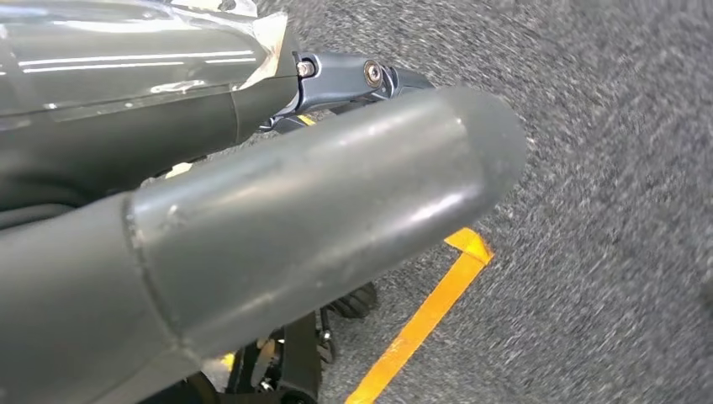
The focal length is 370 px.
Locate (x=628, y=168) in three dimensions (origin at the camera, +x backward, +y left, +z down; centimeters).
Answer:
(-29.1, -22.0, -2.9)

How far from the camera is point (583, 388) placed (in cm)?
33.2

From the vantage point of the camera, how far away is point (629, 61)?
0.275m

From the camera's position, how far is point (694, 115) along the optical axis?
0.274 meters

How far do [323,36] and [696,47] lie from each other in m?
0.285

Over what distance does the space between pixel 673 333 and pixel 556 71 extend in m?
0.243

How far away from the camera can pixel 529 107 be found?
0.976ft

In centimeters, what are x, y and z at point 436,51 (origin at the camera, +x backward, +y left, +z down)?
(-30.3, -6.7, -12.8)

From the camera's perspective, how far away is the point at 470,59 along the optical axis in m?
0.299

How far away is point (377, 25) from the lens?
0.307 meters

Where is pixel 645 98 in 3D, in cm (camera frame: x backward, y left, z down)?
(-27.9, -22.4, -8.2)

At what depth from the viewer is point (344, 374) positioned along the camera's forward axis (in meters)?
0.386

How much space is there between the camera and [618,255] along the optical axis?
30.5cm

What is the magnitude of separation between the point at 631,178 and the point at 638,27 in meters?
0.114

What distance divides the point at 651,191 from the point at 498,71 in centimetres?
15.6

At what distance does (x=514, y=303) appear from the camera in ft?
1.091

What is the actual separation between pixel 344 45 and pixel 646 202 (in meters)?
0.282

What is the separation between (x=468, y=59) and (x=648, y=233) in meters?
0.206
